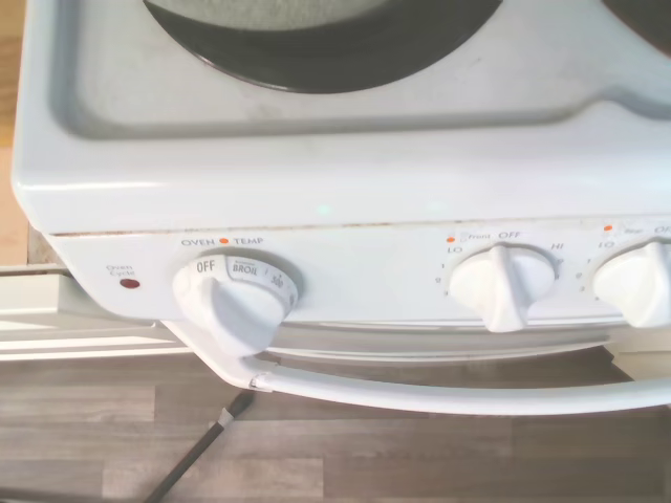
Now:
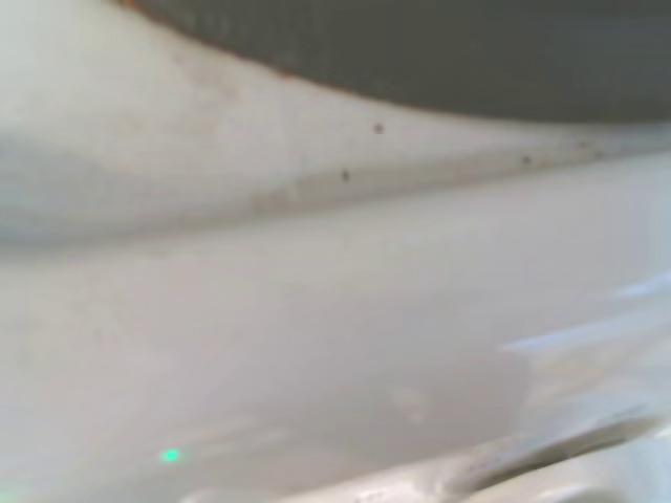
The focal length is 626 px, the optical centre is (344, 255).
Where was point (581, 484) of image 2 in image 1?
out of view
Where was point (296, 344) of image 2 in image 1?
out of view
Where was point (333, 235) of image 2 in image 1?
out of view
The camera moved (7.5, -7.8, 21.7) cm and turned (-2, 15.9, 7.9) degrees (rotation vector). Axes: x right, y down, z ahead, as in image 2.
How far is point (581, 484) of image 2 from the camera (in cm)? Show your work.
Match in image 1: out of view, so can't triangulate
Depth: about 11.3 cm
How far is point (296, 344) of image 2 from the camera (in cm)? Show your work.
Match in image 1: out of view, so can't triangulate
Depth: about 6.7 cm
